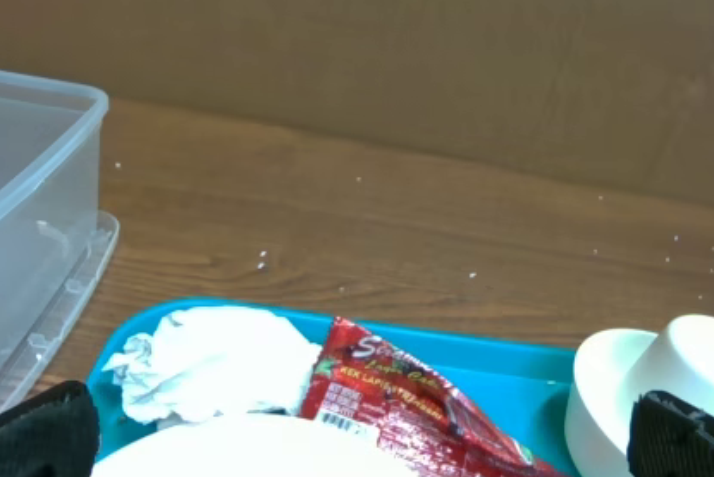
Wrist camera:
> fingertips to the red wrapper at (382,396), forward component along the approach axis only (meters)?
0.142 meters
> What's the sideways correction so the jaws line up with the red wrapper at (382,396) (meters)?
0.009 meters to the right
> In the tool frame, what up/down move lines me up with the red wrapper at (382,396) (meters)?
0.134 meters down
